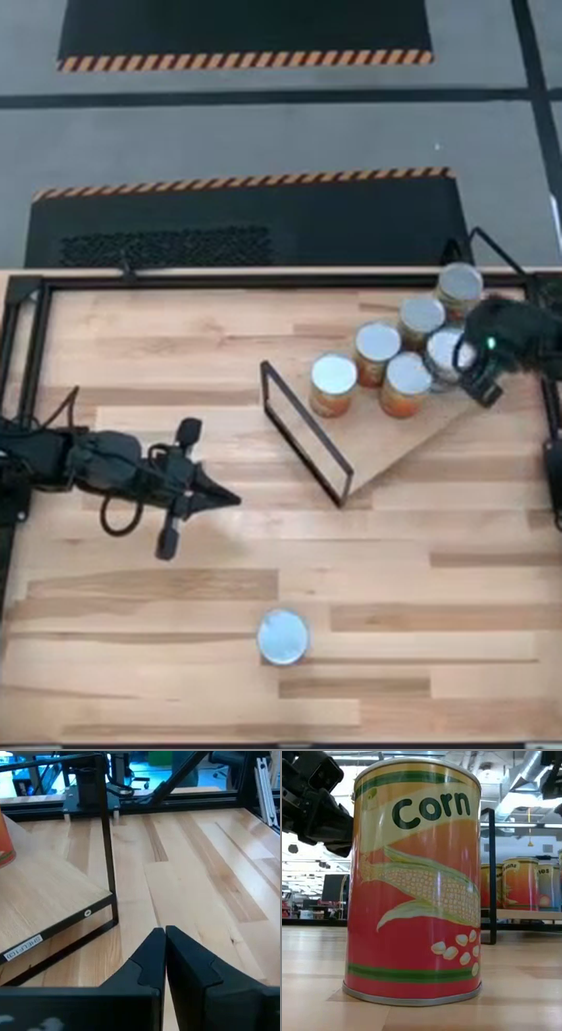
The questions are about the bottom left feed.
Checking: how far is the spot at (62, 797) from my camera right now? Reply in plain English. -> 64.1 cm.
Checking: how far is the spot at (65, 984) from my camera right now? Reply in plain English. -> 23.5 cm.
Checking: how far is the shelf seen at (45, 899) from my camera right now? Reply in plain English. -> 26.3 cm.
